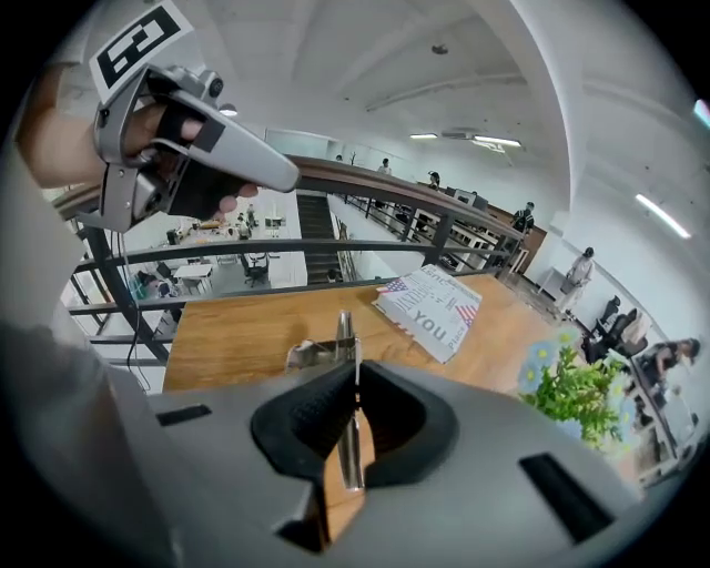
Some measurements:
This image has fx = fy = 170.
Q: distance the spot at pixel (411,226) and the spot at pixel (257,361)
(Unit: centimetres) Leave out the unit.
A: 278.2
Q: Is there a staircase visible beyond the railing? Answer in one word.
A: Yes
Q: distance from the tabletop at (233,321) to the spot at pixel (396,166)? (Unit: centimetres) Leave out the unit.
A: 636.8
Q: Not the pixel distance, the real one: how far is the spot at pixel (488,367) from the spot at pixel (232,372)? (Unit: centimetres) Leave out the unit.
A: 40.6
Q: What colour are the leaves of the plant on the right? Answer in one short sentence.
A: The leaves are green.
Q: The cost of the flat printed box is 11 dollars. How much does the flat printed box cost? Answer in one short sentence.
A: The flat printed box costs 11 dollars.
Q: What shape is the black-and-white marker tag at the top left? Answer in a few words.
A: Roughly square.
